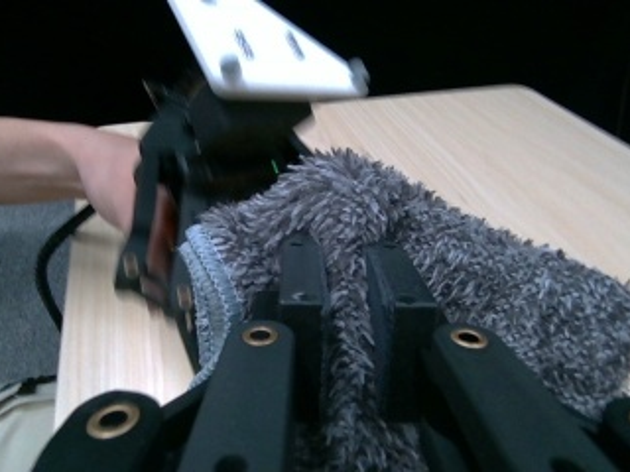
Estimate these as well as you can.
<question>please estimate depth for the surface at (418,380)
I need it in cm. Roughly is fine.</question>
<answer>7 cm</answer>
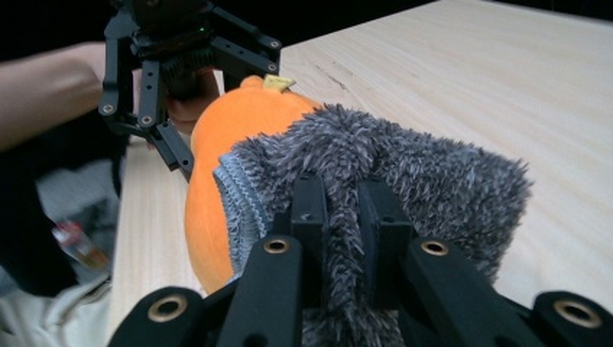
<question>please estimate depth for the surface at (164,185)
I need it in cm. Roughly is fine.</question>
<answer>30 cm</answer>
